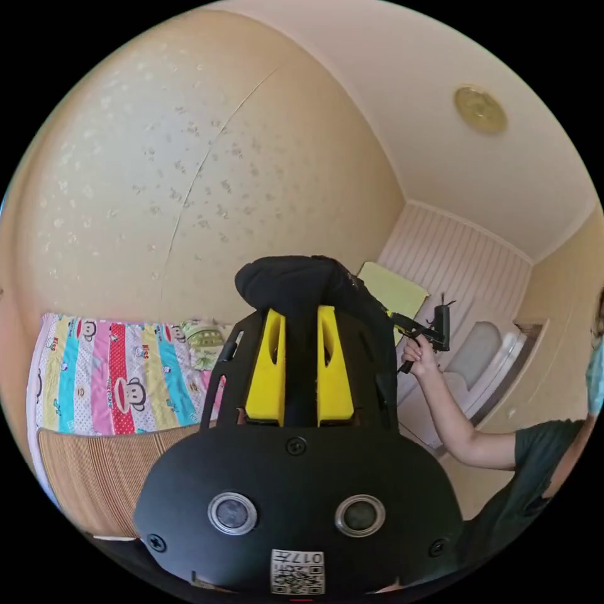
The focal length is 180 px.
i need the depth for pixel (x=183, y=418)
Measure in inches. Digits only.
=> 27.0
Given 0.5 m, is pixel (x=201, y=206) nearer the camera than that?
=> no
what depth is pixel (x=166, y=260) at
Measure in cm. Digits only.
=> 95.4
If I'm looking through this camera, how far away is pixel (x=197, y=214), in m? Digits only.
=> 0.948
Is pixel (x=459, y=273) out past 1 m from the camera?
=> yes
